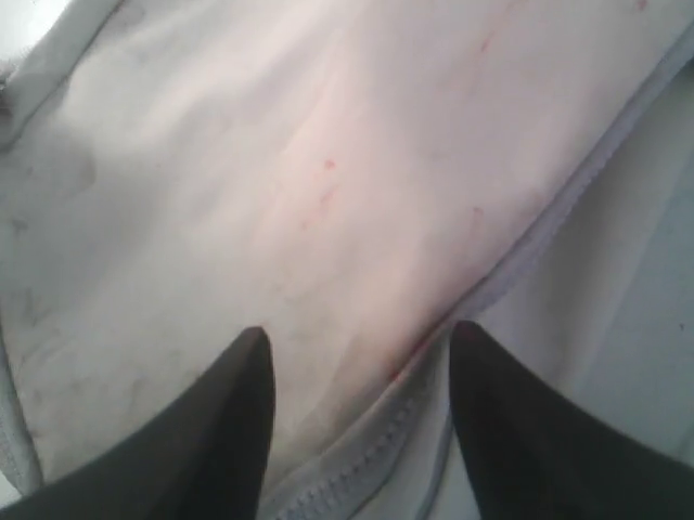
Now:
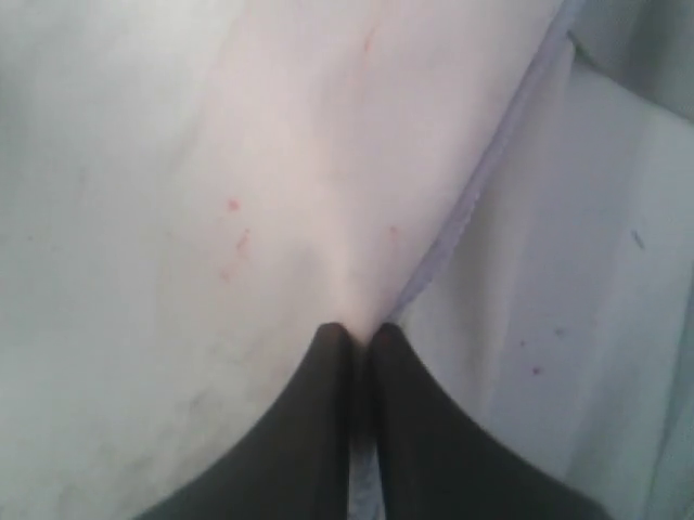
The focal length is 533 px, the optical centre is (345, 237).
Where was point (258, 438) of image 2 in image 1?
on the gripper
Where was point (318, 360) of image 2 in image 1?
on the gripper
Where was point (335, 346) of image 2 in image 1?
on the gripper
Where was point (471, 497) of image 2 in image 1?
on the gripper
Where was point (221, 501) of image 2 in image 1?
on the gripper
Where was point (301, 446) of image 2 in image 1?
on the gripper
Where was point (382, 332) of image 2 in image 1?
on the gripper
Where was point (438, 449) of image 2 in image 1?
on the gripper
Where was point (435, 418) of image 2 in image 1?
on the gripper
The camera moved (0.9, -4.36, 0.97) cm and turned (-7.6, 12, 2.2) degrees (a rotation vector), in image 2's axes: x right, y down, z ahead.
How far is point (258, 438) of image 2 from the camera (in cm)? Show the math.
Same point in image 1: it moves with the camera, so can't triangulate
Depth by eye ≈ 7.6 cm
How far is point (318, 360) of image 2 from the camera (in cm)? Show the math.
Same point in image 1: it moves with the camera, so can't triangulate
Depth by eye ≈ 10.0 cm
